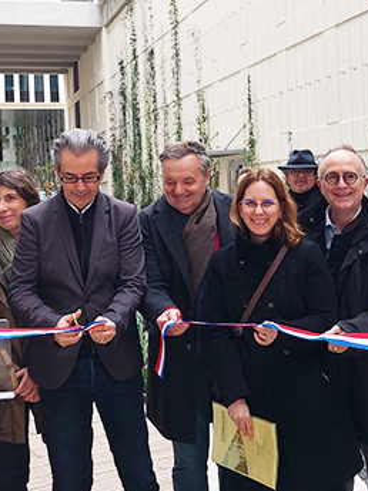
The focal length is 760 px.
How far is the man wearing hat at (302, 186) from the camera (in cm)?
444.5
